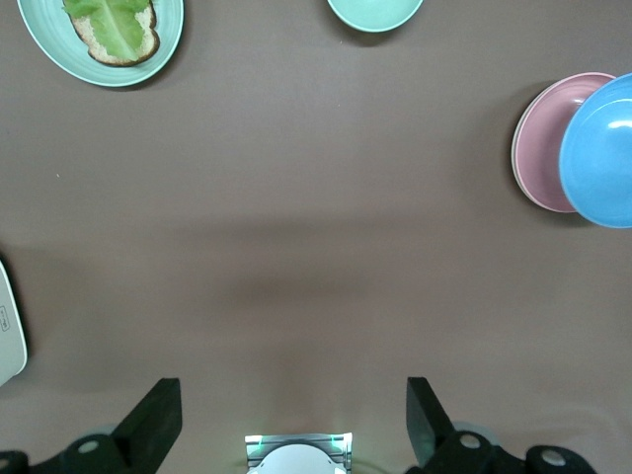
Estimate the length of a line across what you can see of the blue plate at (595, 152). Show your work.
True span ≈ 18.4 cm
Edge pixels: (595, 92), (595, 222)
Span in pixels = 222 − 92 = 130 px
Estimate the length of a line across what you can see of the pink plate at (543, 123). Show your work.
True span ≈ 18.0 cm
Edge pixels: (536, 202), (572, 76)
Span in pixels = √((572 − 536)² + (202 − 76)²) = 131 px
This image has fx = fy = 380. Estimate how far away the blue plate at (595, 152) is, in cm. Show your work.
Depth = focal length × true span ÷ span in pixels = 380 × 18.4 ÷ 130 = 53.8 cm
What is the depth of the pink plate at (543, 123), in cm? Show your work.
Depth = focal length × true span ÷ span in pixels = 380 × 18.0 ÷ 131 = 52.2 cm
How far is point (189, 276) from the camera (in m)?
0.60
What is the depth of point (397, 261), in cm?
61.4
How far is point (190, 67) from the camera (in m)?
0.52
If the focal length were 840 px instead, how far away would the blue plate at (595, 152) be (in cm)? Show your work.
Depth = focal length × true span ÷ span in pixels = 840 × 18.4 ÷ 130 = 118.9 cm
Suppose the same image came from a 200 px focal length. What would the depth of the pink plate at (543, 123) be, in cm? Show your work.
Depth = focal length × true span ÷ span in pixels = 200 × 18.0 ÷ 131 = 27.5 cm
